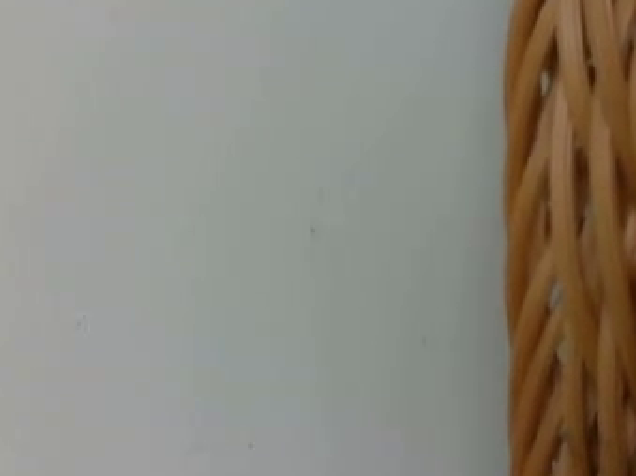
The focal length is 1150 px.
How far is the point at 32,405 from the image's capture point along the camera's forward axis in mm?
218

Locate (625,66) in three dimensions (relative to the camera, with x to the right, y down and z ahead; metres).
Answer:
(0.038, -0.021, 0.143)

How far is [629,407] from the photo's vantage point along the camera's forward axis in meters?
0.143

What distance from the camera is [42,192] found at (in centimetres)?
21.8

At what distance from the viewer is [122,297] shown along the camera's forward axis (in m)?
0.222

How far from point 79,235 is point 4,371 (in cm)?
2.9

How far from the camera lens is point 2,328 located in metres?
0.216

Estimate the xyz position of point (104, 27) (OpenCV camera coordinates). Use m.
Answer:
(-0.039, -0.038, 0.218)

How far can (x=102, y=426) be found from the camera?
22.2 cm

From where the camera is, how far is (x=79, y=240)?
0.721 feet

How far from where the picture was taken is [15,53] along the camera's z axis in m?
0.218

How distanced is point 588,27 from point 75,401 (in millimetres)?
124

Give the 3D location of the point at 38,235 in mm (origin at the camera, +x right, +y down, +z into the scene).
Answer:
(-52, 0, 218)

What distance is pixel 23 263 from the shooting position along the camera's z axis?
8.56 inches
